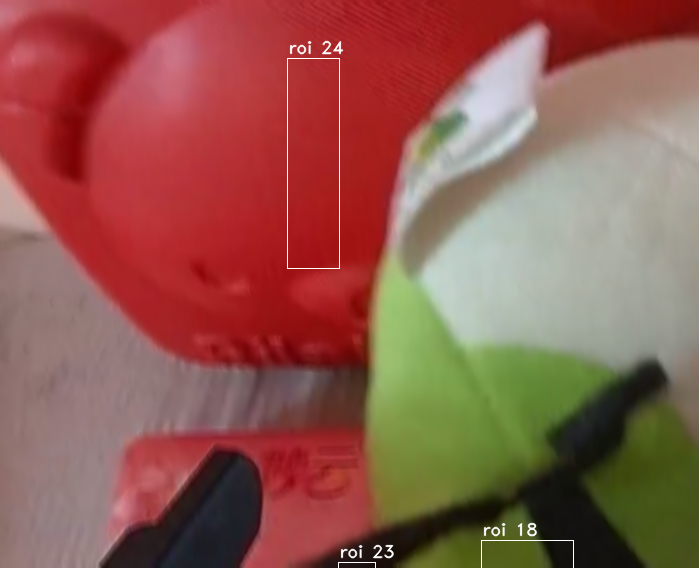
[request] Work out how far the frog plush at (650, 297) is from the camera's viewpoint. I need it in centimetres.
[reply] 7.1 cm
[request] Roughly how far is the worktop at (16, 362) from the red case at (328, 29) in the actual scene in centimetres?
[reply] 31.5 cm
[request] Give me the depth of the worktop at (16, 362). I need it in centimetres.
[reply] 36.1 cm
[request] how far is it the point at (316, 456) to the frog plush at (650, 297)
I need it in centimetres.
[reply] 16.8 cm
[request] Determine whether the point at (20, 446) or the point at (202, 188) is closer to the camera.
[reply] The point at (202, 188)
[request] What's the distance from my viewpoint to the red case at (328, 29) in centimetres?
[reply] 13.8 cm
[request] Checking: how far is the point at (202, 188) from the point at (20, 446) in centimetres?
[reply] 23.2 cm
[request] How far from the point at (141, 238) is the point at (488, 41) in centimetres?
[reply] 12.2 cm
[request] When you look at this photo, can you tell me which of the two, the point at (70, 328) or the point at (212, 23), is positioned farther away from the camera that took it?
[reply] The point at (70, 328)
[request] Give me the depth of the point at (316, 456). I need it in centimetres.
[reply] 22.2 cm
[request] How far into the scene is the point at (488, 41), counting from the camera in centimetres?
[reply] 13.2 cm
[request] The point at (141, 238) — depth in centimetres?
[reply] 20.0 cm
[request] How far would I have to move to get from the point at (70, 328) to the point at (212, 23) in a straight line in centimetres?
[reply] 27.6 cm
